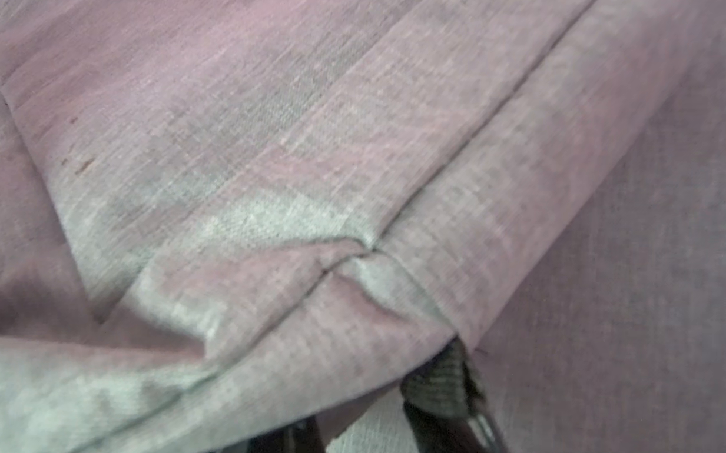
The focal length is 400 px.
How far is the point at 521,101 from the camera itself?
86 millimetres

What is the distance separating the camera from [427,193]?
0.259 feet

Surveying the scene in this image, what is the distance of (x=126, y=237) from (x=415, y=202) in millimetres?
66

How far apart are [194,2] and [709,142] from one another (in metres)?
0.209

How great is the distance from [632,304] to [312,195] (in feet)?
0.475

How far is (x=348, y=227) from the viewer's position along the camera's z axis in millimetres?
77

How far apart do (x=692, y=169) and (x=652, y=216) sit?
0.078 feet

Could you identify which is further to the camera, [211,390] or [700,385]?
[700,385]

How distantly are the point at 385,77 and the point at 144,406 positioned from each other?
3.21 inches

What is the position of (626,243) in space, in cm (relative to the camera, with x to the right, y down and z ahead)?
(9.8, 0.5, 17.8)

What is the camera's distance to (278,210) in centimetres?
7.8

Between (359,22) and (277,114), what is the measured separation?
0.034m

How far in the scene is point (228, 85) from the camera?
10.4cm

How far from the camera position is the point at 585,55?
93 millimetres

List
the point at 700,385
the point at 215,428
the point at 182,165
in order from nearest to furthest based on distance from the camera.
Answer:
the point at 215,428 → the point at 182,165 → the point at 700,385

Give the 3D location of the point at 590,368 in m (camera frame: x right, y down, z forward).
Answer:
(0.079, 0.047, 0.166)

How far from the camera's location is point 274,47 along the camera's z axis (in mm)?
108

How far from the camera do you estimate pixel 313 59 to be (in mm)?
103

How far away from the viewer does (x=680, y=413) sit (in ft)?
0.525

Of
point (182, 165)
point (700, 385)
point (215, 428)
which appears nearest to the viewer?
point (215, 428)

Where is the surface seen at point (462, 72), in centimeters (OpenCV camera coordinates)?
(2.1, -3.1, 9.1)

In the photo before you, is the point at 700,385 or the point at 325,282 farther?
the point at 700,385
